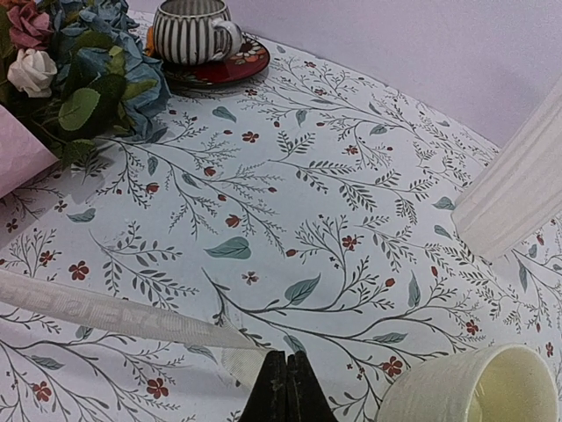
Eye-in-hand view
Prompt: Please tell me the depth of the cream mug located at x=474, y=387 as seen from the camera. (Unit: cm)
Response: 10.6 centimetres

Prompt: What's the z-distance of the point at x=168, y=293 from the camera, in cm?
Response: 19.3 centimetres

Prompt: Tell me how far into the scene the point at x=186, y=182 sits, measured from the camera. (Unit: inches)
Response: 9.8 inches

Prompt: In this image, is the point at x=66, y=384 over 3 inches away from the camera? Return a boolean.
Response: True

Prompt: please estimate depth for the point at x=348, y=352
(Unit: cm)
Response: 19.0 centimetres

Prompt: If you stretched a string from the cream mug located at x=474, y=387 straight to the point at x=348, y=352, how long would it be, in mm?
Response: 97 millimetres

